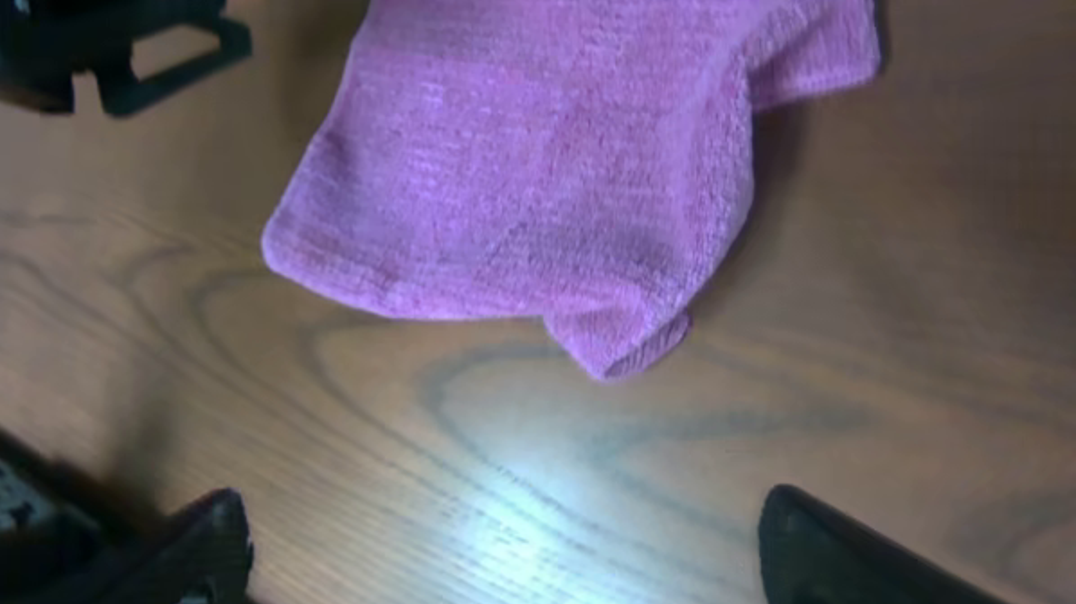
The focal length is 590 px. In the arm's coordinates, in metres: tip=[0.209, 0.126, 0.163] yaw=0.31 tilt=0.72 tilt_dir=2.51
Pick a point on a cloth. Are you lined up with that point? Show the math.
Cloth: at (522, 186)
Going straight down, the gripper lands at: (684, 451)
Gap right in the picture ≈ -0.072 m
Gap up in the picture ≈ 0.127 m
Picture right, in the arm's axes = (cos(yaw), sin(yaw)) = (cos(0.31), sin(0.31)) = (0.952, 0.305)
Picture up, in the arm's axes = (-sin(yaw), cos(yaw)) = (-0.305, 0.952)
Move = gap right · picture right + gap up · picture up = -0.072 · (0.952, 0.305) + 0.127 · (-0.305, 0.952) = (-0.107, 0.099) m
Target = tip + move = (0.209, 0.126) + (-0.107, 0.099) = (0.102, 0.225) m
Distance to move = √((-0.107)² + 0.099²) = 0.146 m
Lined up (within 0.02 m)? 0.146 ≥ 0.02, so no
